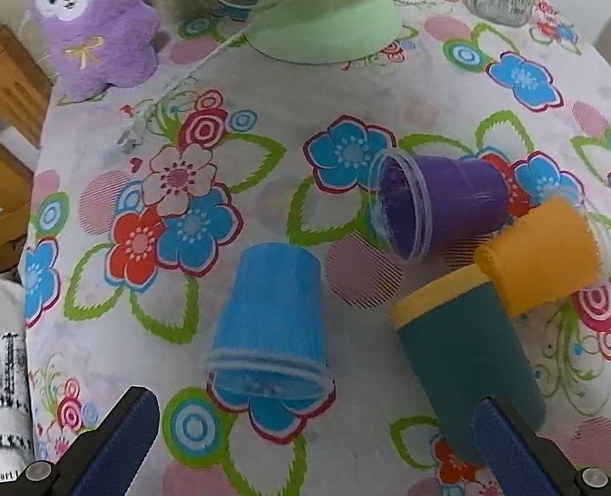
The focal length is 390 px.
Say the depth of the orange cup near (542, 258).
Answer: It's 20.3 centimeters away.
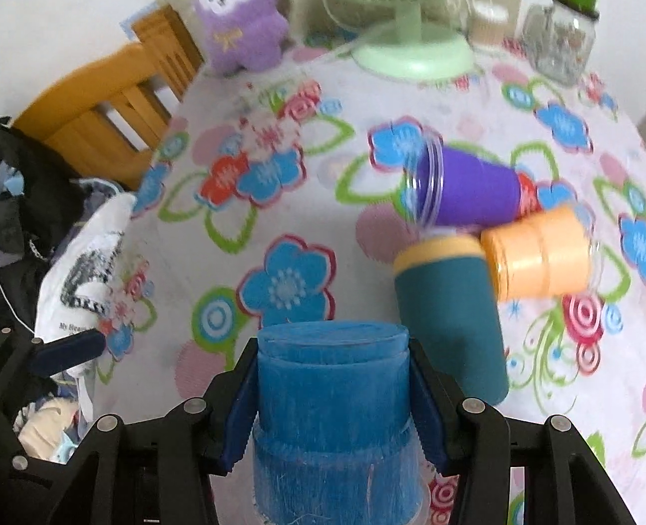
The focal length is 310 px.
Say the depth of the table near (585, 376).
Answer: It's 17.2 centimeters away.
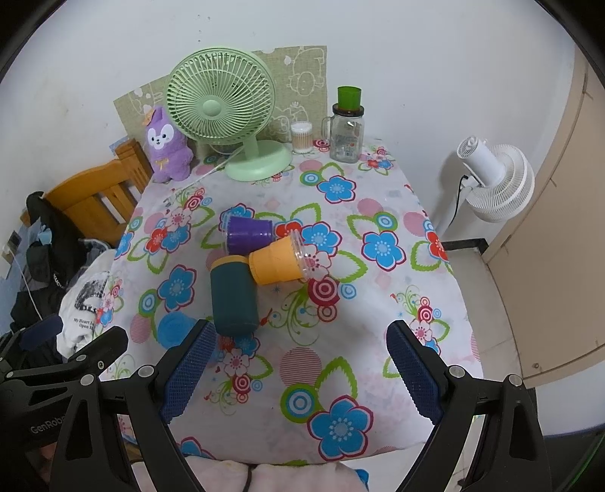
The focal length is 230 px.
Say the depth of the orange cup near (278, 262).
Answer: It's 32.5 centimeters away.
